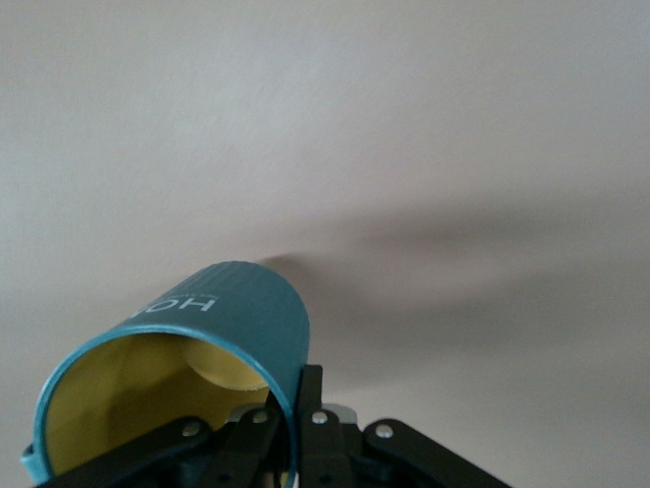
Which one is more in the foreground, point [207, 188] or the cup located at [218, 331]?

The cup located at [218, 331].

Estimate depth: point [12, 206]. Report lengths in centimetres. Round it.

Approximately 27 centimetres.

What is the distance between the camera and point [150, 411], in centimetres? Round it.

Approximately 18 centimetres.

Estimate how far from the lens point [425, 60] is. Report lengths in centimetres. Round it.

Approximately 23 centimetres.

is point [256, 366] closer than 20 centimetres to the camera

Yes.

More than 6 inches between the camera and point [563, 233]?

Yes.

